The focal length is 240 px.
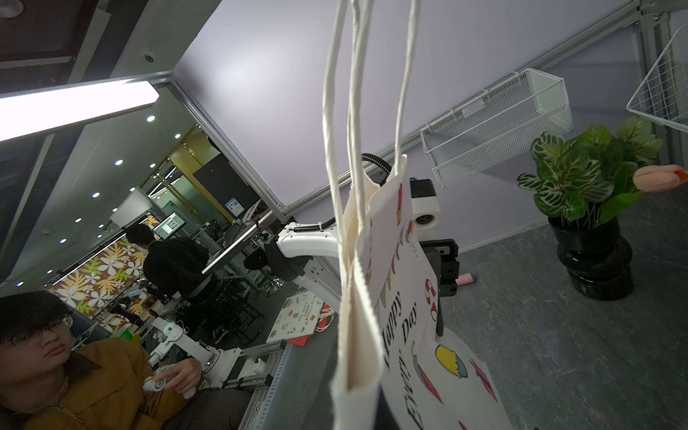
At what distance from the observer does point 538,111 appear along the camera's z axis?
553mm

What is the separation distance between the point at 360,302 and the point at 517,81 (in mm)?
675

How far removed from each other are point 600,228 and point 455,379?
1.716 feet

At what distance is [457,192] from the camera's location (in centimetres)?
71.9

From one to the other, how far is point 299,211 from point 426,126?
0.517 meters

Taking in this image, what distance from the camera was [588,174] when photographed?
1.211ft

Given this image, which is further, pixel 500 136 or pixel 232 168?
pixel 232 168

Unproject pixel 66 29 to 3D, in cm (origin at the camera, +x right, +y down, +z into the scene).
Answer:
(-198.1, -118.1, 170.5)

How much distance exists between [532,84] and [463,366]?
0.636m

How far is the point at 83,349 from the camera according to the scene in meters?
0.875

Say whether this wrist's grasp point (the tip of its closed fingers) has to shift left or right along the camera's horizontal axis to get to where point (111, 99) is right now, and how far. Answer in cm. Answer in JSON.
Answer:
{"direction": "left", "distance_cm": 55.0}

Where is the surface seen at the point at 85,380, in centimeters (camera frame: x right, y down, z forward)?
(-87.7, 53.7, 81.0)

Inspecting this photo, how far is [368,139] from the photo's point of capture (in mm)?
717

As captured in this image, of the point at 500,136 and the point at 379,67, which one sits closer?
the point at 500,136

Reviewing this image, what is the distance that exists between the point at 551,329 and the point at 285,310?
955 mm

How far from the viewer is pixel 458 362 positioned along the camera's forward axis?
0.445 feet

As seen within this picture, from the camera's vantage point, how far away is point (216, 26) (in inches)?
25.45

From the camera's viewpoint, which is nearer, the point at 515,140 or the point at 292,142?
the point at 515,140

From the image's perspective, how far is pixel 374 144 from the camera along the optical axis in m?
0.721

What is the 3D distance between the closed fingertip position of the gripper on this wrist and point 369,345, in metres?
0.034

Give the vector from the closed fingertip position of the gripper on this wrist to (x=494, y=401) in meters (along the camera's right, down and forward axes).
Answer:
(0.087, 0.055, 0.047)

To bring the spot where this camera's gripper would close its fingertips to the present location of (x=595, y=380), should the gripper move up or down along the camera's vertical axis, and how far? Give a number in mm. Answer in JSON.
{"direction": "down", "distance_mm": 219}

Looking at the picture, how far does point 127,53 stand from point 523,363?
334.8 cm

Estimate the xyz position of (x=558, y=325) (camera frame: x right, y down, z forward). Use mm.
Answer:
(432, 220, 488)

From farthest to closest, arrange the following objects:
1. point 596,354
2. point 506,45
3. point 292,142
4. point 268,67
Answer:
1. point 292,142
2. point 268,67
3. point 506,45
4. point 596,354

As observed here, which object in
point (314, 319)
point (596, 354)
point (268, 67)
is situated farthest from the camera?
point (314, 319)

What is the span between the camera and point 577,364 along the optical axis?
430 mm
